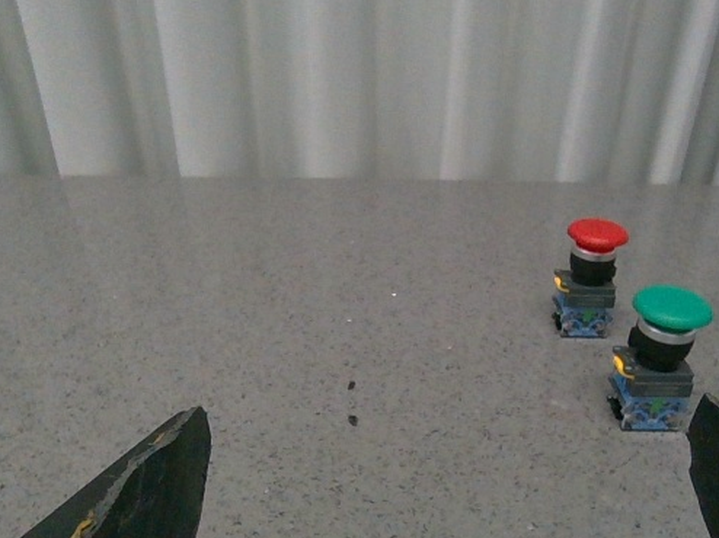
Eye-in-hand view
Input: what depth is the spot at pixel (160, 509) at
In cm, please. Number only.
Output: 8
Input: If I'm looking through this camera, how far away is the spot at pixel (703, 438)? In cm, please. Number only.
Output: 9
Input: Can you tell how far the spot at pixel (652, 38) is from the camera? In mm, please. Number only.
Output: 657
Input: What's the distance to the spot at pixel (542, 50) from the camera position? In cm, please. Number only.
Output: 67
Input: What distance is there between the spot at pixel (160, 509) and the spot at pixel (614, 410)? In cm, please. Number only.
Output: 30
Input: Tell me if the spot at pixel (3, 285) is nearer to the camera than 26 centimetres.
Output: no
